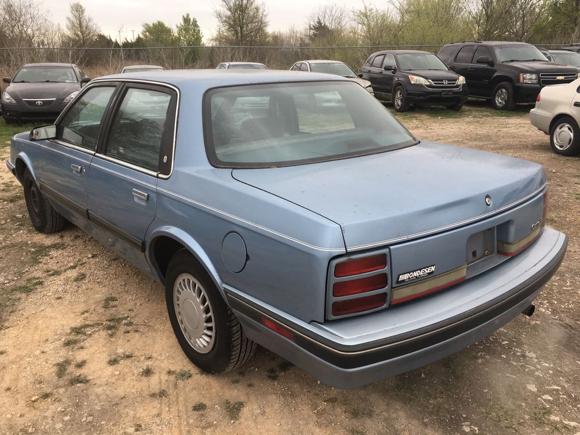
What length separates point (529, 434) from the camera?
92.2 inches

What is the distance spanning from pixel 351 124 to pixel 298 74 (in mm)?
558

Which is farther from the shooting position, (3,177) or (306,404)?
(3,177)

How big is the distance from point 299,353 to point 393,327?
413 mm

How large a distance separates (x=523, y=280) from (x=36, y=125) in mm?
12531

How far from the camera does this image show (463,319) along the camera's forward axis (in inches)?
84.4

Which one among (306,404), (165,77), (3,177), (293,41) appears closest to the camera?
(306,404)

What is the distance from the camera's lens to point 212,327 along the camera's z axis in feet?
8.84

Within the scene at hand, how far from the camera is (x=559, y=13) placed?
29703 mm

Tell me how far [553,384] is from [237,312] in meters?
1.76

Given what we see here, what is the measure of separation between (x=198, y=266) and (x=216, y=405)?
0.73m

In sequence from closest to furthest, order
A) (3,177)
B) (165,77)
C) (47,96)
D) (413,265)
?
(413,265)
(165,77)
(3,177)
(47,96)

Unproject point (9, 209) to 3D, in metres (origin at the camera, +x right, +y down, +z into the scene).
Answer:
(-3.32, -0.10, 5.91)

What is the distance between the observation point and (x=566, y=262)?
4094 mm

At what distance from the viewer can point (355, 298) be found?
2018mm

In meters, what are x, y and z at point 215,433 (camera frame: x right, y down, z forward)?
(-0.36, 1.04, 2.40)

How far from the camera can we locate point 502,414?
248cm

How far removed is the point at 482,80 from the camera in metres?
14.3

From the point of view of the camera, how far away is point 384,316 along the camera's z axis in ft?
6.79

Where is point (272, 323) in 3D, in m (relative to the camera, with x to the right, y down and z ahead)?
(-0.08, 0.46, 2.18)

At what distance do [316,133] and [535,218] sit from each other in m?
1.32

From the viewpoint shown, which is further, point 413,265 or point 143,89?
point 143,89

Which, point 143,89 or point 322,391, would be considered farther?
point 143,89
